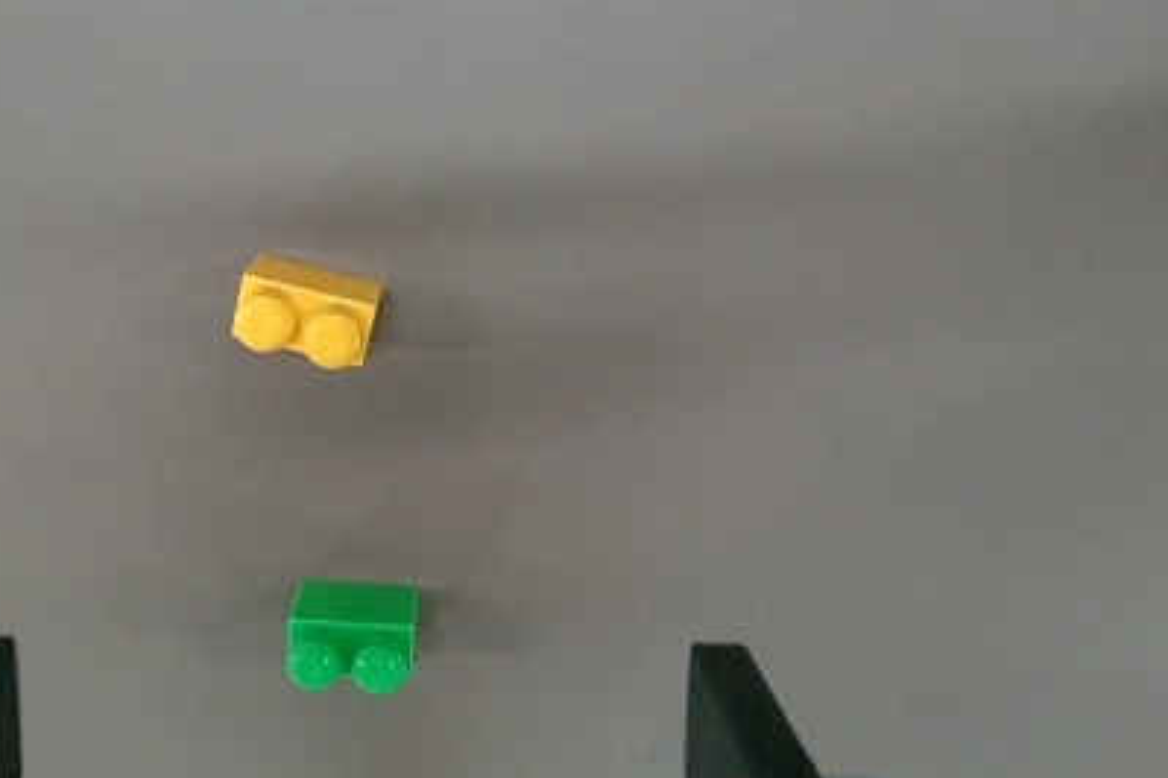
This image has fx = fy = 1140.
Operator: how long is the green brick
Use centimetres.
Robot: 6.3 cm
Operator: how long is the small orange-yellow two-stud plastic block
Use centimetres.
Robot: 6.2 cm
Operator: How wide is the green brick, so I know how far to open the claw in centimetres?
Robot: 4.5 cm
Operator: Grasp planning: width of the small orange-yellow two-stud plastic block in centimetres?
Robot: 4.3 cm
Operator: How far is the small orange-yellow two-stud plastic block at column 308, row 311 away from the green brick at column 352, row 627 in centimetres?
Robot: 16.7 cm
